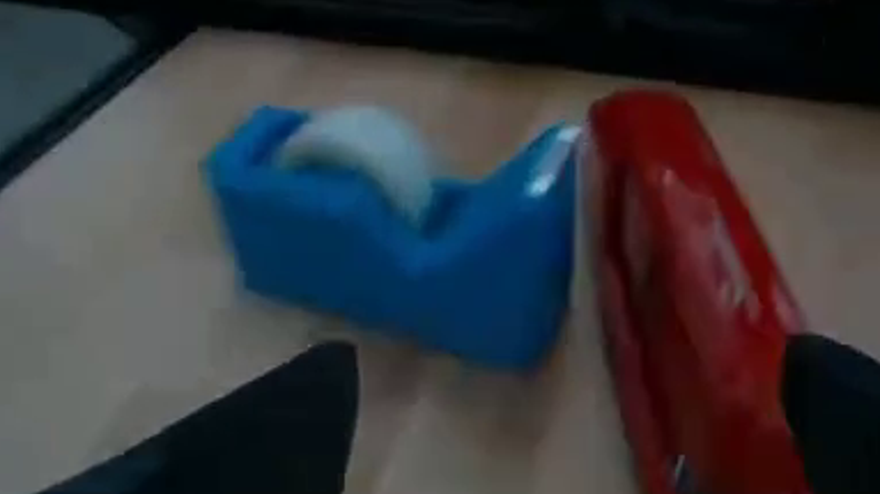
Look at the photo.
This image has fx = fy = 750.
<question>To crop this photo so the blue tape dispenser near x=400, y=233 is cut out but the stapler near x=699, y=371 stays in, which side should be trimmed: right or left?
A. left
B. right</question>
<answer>A. left</answer>
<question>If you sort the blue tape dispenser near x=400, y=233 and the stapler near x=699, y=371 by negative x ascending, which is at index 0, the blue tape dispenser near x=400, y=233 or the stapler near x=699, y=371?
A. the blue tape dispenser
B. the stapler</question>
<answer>B. the stapler</answer>
